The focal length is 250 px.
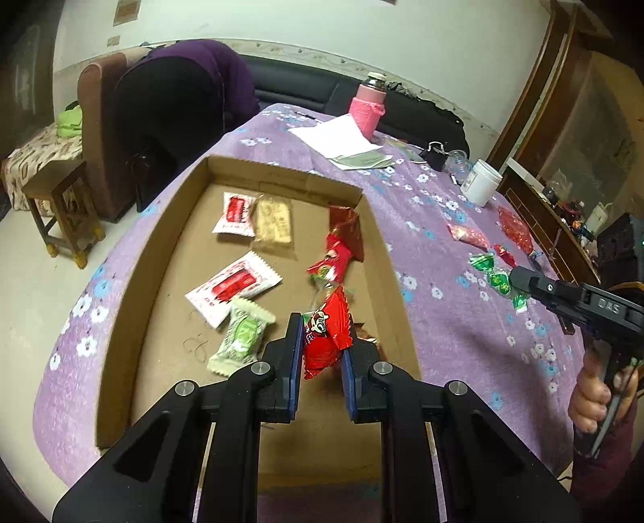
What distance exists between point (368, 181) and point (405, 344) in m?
0.310

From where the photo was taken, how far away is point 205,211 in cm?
24.3

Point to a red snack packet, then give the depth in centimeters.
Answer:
(324, 334), 10.3 centimeters

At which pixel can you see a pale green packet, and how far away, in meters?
(241, 336), 0.154 meters

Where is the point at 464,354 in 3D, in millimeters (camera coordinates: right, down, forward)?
(163, 102, 229)

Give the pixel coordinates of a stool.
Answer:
[66, 209]

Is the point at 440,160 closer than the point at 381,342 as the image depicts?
No

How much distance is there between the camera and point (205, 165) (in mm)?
254

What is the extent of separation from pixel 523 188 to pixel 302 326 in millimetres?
1650

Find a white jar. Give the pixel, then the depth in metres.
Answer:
[481, 183], 0.513 metres

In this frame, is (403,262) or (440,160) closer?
(403,262)

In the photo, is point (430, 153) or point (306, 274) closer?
point (306, 274)

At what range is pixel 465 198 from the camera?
1.791 feet

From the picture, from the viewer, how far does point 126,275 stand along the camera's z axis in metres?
0.170

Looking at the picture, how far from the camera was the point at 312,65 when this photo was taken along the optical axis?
1302 mm

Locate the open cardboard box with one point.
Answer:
[374,250]

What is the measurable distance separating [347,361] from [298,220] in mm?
217

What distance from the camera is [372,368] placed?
0.080 meters

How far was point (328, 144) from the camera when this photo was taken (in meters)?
0.464

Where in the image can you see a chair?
(104, 133)

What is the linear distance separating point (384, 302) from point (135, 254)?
0.241 metres

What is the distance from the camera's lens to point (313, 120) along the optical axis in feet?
1.927

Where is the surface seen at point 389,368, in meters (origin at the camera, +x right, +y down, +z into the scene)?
(0.024, 0.037, 0.078)
